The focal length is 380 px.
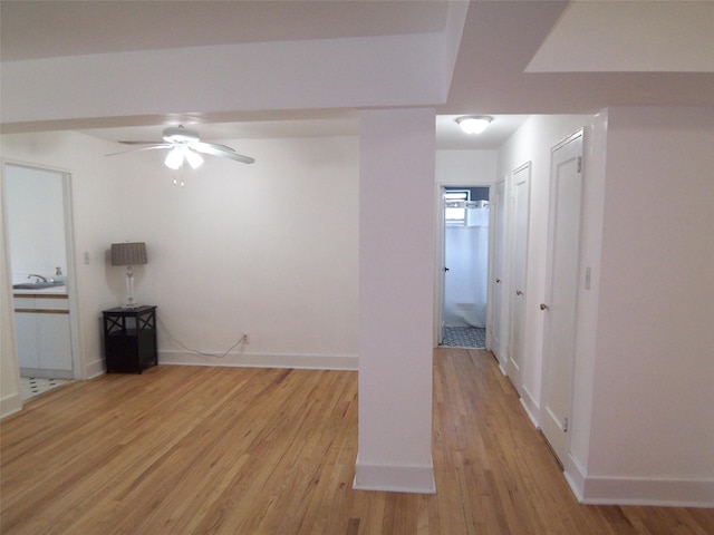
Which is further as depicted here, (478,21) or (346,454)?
(346,454)

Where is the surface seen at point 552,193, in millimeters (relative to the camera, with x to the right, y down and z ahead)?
(1386, -525, 2666)

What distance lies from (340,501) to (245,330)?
2516mm

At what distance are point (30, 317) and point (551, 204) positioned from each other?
502 centimetres

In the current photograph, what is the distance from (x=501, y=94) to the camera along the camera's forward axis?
5.97 feet

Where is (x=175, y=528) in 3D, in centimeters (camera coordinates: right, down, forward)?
(-93, 134, 193)

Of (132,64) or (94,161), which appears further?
(94,161)

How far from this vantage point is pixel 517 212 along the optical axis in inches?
144

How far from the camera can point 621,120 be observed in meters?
1.96

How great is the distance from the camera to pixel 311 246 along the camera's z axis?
13.5 ft

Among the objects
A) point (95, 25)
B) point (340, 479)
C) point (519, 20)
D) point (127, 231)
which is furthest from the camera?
point (127, 231)

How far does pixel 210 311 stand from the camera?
4289 millimetres

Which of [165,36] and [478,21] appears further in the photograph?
[165,36]

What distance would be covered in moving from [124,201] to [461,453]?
428cm

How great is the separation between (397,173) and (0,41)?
224 cm

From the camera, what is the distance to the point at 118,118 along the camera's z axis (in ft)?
7.24

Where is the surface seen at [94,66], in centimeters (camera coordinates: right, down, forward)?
(-151, -115, 216)

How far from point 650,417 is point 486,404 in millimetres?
1371

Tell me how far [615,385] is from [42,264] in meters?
5.57

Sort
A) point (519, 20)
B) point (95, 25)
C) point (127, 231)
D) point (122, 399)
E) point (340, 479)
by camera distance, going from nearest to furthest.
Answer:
point (519, 20), point (95, 25), point (340, 479), point (122, 399), point (127, 231)

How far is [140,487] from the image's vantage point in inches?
88.4

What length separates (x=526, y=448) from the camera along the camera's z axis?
262 cm

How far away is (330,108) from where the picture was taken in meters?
2.02
